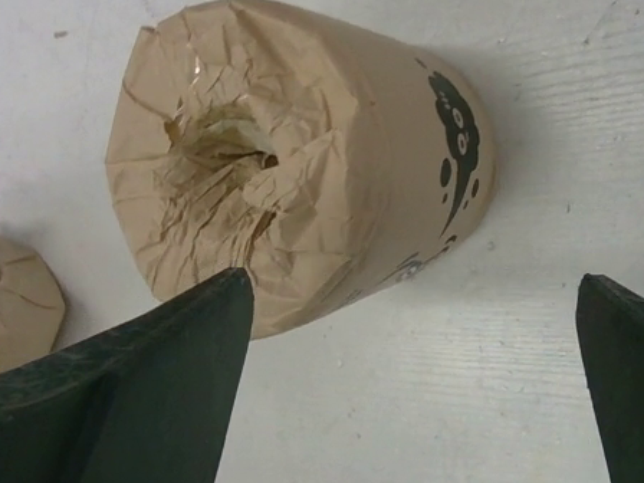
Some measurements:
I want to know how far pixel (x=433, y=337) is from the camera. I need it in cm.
Looks like 29 centimeters.
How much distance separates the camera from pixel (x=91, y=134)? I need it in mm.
I'd estimate 404 millimeters.
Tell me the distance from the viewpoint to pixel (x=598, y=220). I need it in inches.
Roughly 10 inches from the viewpoint.
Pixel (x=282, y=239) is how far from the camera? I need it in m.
The depth is 0.17 meters.
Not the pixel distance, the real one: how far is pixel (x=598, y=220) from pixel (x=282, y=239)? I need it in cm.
Looks like 14 centimeters.
